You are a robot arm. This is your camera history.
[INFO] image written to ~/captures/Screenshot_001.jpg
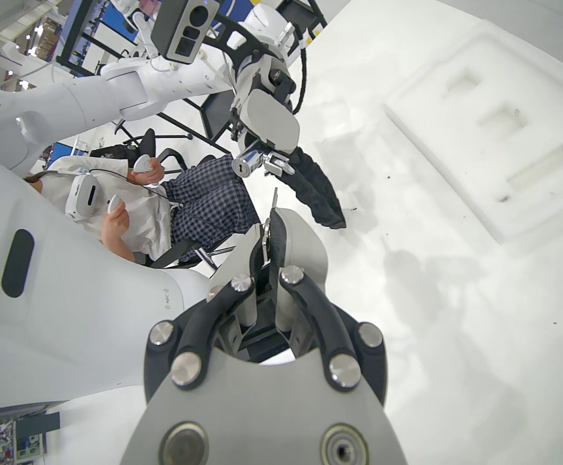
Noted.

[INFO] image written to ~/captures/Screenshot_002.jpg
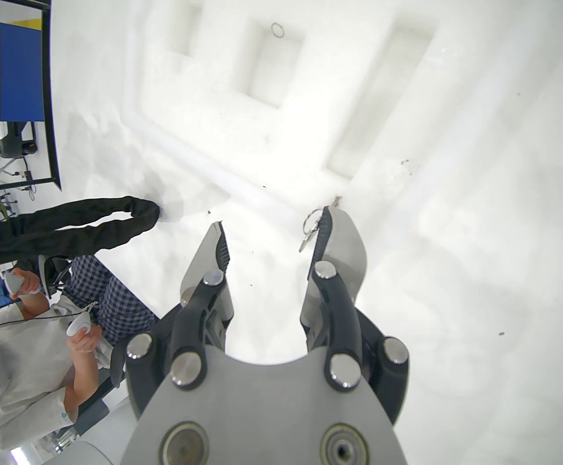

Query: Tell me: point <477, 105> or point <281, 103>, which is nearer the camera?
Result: point <477, 105>
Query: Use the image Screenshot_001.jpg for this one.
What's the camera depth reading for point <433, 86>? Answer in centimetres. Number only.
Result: 33.1
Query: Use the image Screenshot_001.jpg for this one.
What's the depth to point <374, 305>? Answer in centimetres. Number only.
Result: 36.2
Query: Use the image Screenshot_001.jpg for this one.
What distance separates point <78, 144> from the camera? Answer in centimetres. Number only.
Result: 407.0
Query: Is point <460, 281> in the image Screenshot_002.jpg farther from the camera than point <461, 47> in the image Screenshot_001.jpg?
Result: No
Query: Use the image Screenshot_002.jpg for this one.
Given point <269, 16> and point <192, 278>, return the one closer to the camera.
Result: point <192, 278>
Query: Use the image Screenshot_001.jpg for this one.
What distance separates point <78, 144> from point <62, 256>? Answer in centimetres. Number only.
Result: 559.9
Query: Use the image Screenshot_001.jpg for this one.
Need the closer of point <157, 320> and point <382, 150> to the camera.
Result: point <157, 320>
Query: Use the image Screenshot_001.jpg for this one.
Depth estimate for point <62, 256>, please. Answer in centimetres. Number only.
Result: 22.7
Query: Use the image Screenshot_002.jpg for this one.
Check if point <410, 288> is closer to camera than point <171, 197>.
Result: Yes
